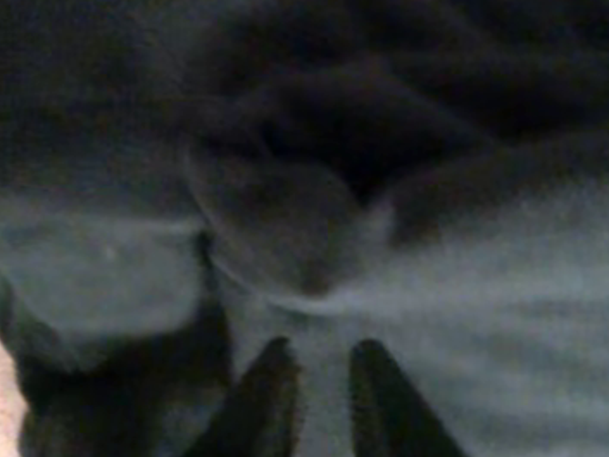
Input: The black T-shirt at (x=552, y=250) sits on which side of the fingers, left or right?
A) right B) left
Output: A
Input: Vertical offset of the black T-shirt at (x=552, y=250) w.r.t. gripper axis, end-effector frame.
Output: 0.7 centimetres up.
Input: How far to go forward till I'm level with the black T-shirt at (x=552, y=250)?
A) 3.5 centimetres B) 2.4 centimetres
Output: B
